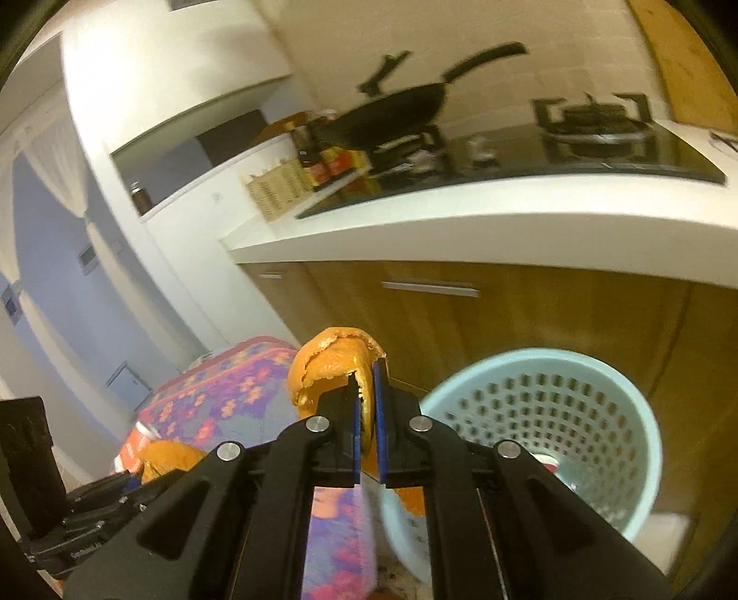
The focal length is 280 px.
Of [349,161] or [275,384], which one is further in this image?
[349,161]

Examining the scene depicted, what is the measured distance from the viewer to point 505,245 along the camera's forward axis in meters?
0.226

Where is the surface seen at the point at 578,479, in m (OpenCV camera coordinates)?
(0.314, 0.268, 0.269)

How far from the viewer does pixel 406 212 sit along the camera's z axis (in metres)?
0.305

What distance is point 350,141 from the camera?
54.1 cm

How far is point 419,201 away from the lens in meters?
0.320

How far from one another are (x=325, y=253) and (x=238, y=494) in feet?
1.331

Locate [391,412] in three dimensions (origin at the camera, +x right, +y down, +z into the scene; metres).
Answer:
(0.008, 0.037, 0.088)

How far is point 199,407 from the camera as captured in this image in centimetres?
38.3

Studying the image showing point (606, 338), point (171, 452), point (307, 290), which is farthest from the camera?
point (307, 290)

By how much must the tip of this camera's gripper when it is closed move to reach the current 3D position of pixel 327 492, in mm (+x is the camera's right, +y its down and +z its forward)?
(-35, 128, 72)

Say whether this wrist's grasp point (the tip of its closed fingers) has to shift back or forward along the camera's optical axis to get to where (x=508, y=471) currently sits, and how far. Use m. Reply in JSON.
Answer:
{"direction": "back", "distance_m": 0.072}

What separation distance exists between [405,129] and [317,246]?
313 mm

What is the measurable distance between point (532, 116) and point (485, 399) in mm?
699

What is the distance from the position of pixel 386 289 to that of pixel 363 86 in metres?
0.477

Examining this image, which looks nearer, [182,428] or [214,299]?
[182,428]

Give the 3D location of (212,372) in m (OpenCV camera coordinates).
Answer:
(-0.283, 0.132, 0.452)

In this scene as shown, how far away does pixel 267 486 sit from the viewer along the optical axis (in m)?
0.055

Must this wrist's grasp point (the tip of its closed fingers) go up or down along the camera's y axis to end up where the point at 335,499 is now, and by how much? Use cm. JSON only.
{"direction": "down", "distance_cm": 13.2}

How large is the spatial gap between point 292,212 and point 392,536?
78.0 cm

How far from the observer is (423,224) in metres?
0.275

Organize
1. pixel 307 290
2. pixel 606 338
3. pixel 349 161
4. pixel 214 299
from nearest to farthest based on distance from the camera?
pixel 606 338
pixel 307 290
pixel 214 299
pixel 349 161

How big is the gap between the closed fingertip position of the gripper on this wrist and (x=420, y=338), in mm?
344

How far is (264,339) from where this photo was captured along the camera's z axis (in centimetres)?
46.1

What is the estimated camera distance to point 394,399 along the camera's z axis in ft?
0.311

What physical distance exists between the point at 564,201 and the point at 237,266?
2.901ft

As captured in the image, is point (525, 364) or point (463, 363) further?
point (463, 363)
